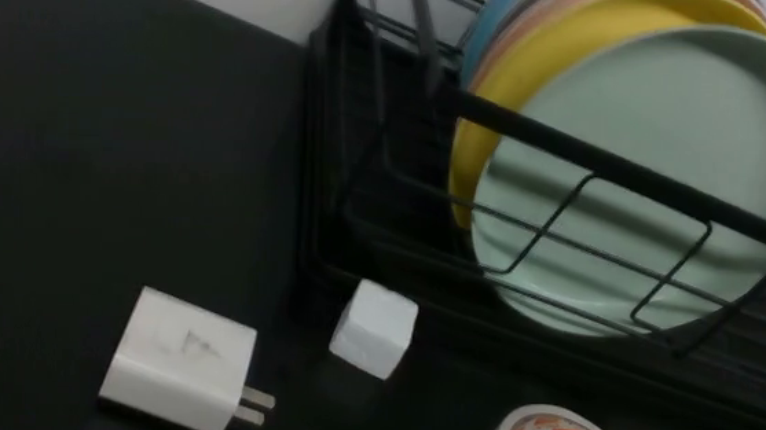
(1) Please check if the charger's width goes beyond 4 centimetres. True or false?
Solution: true
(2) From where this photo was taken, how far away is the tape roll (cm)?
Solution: 43.8 centimetres
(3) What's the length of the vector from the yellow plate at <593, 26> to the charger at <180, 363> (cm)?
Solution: 27.6 centimetres
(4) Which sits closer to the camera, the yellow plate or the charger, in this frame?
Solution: the charger
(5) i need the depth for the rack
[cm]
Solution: 61.4 centimetres
